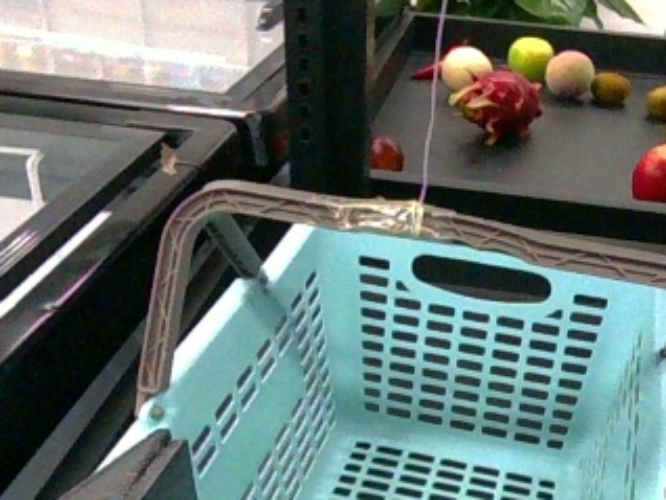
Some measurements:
Q: I'm trying to tell which is farther from the camera, the spot at pixel [99, 210] or the spot at pixel [344, 342].
A: Probably the spot at pixel [99, 210].
Q: Does the spot at pixel [296, 13] appear deeper in the image than the spot at pixel [430, 281]?
A: Yes.
Q: For this image, determine the depth of the spot at pixel [614, 88]. (in centimeters)
A: Depth: 141.2 centimeters.
Q: Which is further into the scene, the spot at pixel [482, 143] or the spot at pixel [216, 498]?
A: Looks like the spot at pixel [482, 143].
Q: Please compute the straight-line distance between the spot at pixel [344, 342] and the spot at pixel [216, 498]. (in centimeters)
A: Around 21.3 centimeters, point to point.
Q: Estimate the real-world distance between the spot at pixel [482, 143] and the spot at pixel [99, 210]. (in centimeters)
A: ~66.1 centimeters
Q: How far is the spot at pixel [296, 13] located from the spot at pixel [430, 281], in centimeters?
A: Just about 34.9 centimeters.
